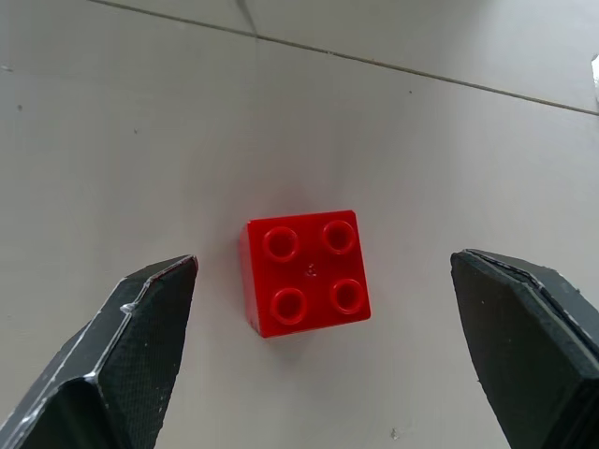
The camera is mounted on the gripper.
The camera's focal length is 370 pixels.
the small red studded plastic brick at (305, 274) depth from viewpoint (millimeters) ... 104
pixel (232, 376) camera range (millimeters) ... 113
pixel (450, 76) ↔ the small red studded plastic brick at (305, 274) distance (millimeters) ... 124
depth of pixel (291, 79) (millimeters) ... 142
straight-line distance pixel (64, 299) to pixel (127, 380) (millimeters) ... 60
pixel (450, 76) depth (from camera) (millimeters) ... 166
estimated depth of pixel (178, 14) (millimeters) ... 134
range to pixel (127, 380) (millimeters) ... 62
